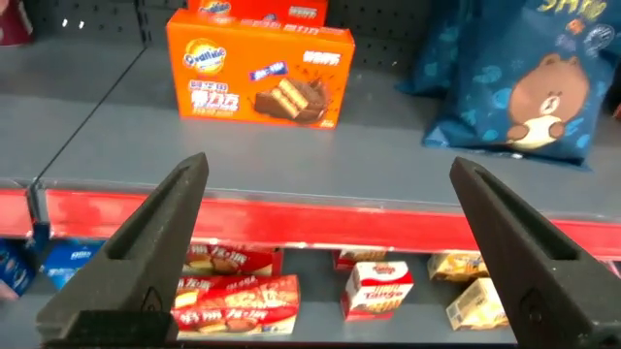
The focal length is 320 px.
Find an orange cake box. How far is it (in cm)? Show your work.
Position in the image: (262, 69)
Edge pixels: (171, 61), (346, 83)
Apparent size = √((346 − 171)² + (83 − 61)²) = 176 px
True size ≈ 17.1 cm
Distance = focal length × true size / apparent size = 320 × 17.1 / 176 = 31.1 cm
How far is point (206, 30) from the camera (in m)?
0.29
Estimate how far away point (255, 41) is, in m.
0.29
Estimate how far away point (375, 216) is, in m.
0.28
